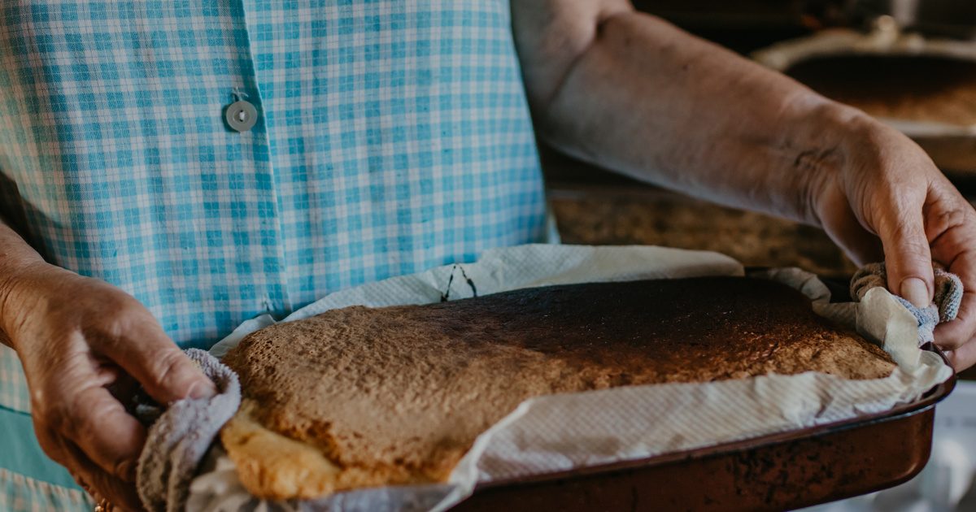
I need the length of the baked cake @ (494, 365). In inches, please.
Answer: 14.0
what depth is the baked cake @ (494, 365) at
In inches, please.
Answer: 23.6
